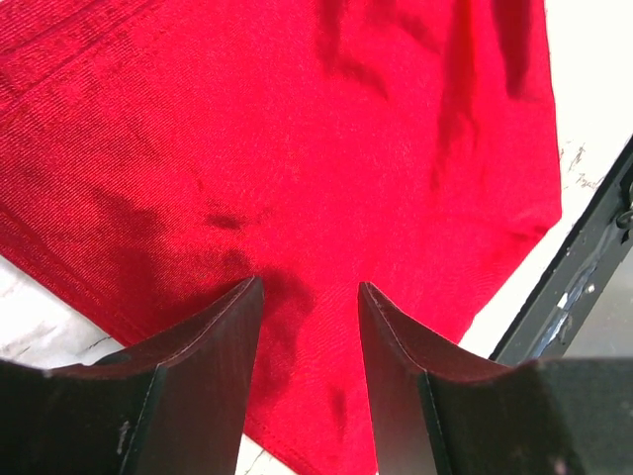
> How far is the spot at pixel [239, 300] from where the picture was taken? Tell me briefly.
Depth: 0.122 metres.
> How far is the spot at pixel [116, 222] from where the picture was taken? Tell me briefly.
Depth: 0.115 metres.
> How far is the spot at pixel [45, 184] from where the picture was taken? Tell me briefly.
Depth: 0.101 metres.
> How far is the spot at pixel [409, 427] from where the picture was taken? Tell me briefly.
Depth: 0.062 metres.
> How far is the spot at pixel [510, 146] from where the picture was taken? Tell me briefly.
Depth: 0.225 metres.
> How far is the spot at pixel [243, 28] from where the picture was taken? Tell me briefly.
Depth: 0.121 metres.
